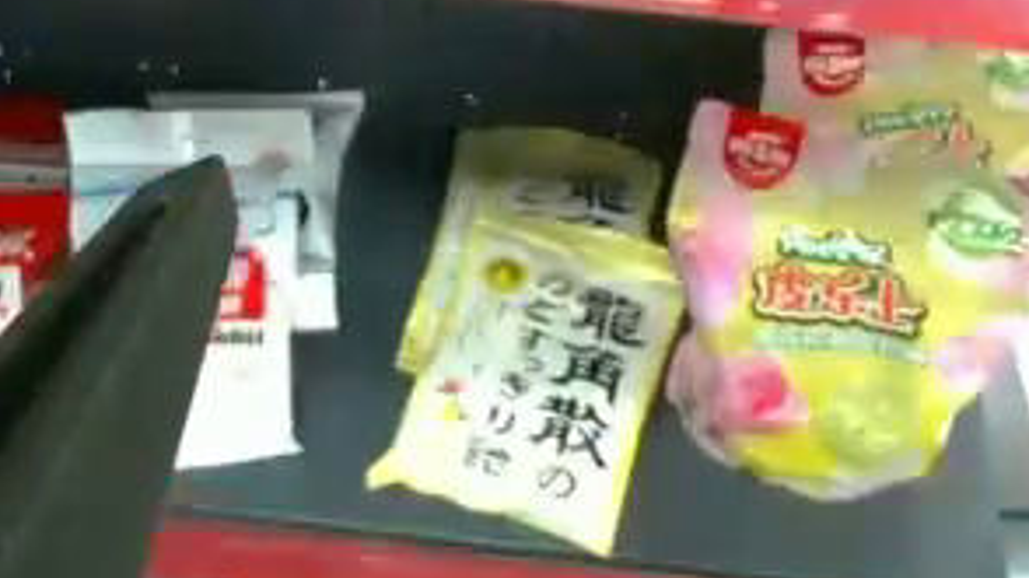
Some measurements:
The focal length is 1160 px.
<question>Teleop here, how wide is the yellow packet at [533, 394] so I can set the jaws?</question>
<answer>About 116 millimeters.</answer>
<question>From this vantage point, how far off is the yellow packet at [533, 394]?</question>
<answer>About 620 millimeters.</answer>
